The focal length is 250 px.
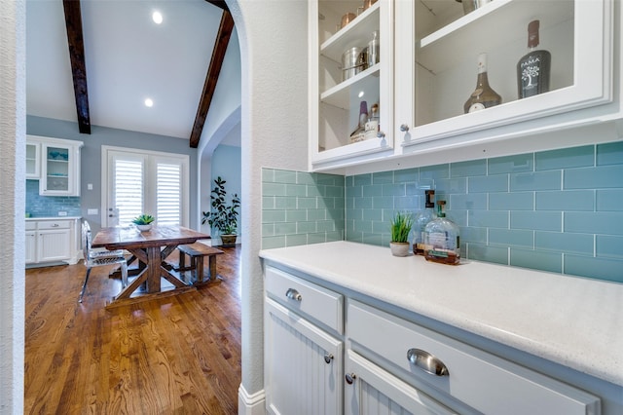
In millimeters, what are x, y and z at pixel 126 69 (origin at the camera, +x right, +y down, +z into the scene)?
(-3131, -2326, 4168)

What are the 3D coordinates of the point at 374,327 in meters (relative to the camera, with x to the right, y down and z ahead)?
(0.18, 0.34, 0.70)

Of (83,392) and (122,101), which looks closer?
(83,392)

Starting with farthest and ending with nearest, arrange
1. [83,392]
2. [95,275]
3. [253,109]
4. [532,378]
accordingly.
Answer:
[95,275]
[83,392]
[253,109]
[532,378]

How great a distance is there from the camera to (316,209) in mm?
1472

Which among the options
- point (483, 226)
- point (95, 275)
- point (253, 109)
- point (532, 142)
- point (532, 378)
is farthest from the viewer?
point (95, 275)

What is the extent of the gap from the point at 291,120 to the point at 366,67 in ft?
1.48

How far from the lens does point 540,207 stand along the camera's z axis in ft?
2.88

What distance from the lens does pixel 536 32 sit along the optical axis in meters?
0.77

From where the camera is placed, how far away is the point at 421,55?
3.11 feet

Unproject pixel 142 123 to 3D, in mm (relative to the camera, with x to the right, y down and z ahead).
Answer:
(-3568, -1779, 5215)

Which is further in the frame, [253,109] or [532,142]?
[253,109]

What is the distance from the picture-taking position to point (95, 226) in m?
4.89

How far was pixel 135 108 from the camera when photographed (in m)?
4.85

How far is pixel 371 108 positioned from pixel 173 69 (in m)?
4.55

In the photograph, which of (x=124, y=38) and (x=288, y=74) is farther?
(x=124, y=38)

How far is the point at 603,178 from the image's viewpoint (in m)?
0.77

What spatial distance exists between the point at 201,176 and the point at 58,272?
119 inches

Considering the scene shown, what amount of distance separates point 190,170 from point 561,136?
21.3 ft

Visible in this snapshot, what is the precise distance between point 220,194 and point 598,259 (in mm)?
6499

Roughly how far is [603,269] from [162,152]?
6621 millimetres

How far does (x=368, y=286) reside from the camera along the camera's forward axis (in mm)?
702

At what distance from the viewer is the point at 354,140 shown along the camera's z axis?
129cm
